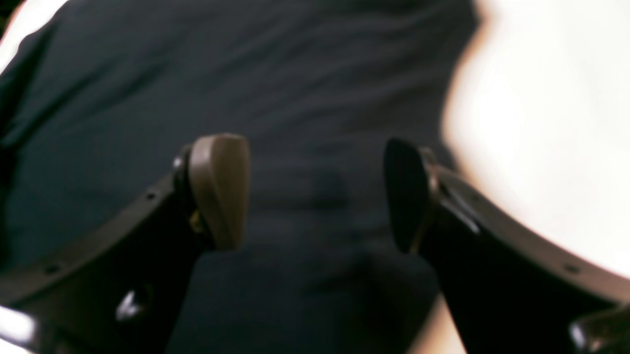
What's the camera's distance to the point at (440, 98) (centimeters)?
17
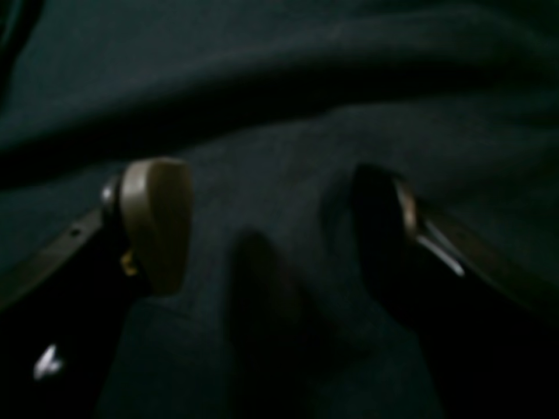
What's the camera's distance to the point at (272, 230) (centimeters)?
13
